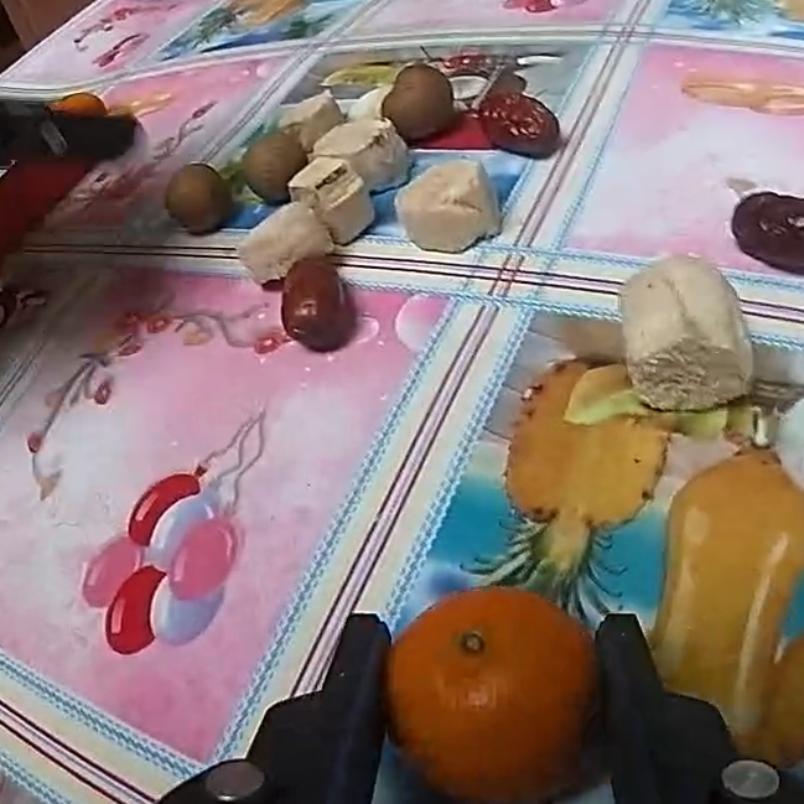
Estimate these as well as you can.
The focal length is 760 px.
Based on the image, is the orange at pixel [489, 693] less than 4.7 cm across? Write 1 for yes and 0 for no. 1
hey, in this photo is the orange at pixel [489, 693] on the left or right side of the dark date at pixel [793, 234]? left
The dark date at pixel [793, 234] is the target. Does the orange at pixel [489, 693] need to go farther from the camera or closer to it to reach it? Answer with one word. farther
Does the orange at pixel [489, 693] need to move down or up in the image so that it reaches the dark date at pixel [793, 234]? up
